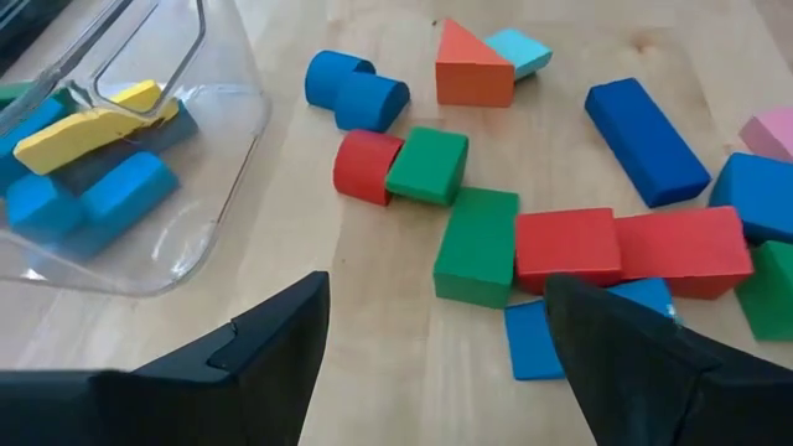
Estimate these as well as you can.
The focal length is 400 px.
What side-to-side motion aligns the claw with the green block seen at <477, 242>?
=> Just about 0.022 m to the right.
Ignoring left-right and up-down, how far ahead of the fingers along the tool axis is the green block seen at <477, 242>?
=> 0.058 m along the approach axis.
